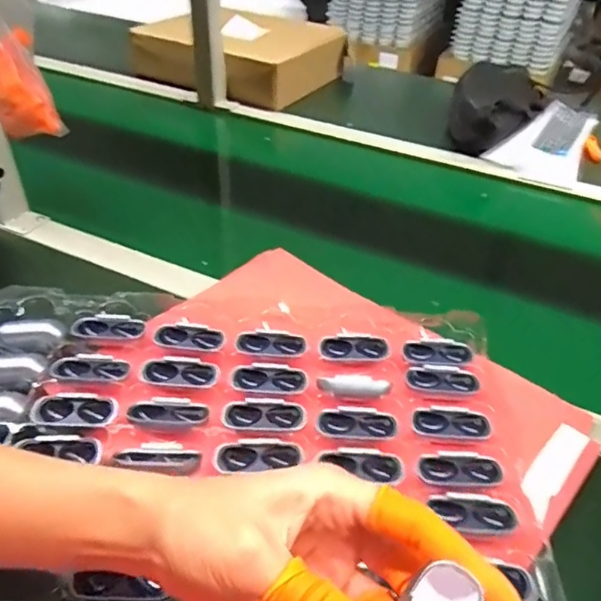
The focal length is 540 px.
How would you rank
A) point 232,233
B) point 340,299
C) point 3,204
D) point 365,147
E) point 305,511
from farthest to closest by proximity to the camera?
point 365,147
point 232,233
point 3,204
point 340,299
point 305,511

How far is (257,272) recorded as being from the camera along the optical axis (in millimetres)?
543

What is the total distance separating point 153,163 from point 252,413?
586 mm

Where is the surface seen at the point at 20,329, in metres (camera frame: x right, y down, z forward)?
(-0.235, 0.025, 0.462)

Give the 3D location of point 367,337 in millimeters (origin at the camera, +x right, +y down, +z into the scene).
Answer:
(58, 32, 465)

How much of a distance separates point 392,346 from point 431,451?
0.329 feet

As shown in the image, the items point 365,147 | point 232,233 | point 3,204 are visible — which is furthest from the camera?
point 365,147

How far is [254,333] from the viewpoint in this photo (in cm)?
46.4

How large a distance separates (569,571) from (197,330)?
35.7 cm

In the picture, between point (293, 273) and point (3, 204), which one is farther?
point (3, 204)

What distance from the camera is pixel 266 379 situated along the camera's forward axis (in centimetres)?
43.2

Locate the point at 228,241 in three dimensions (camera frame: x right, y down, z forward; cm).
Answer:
(-10.6, -8.7, 80.8)

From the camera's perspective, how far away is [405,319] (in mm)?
486

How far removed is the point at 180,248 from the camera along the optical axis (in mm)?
809

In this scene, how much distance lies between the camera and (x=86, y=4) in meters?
1.856

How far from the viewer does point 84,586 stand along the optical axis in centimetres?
32.0

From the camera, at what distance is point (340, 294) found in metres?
0.507

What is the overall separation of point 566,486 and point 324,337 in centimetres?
21.2

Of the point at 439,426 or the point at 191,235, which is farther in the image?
the point at 191,235

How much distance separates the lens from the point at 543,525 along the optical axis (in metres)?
0.361

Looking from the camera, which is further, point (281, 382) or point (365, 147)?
point (365, 147)

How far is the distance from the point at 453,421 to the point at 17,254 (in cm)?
46.8

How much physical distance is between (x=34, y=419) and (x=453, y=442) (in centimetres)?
30.4
